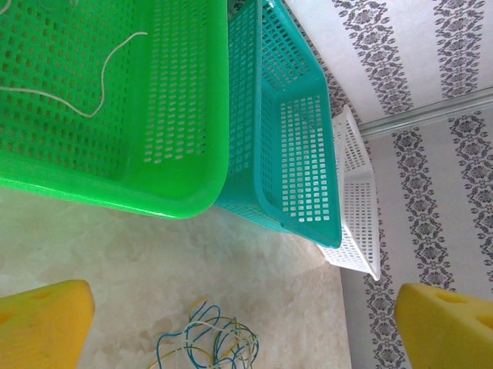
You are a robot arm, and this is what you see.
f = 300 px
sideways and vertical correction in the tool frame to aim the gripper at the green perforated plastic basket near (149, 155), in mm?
left: 91; down: 29
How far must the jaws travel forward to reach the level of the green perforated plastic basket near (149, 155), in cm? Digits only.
20.7
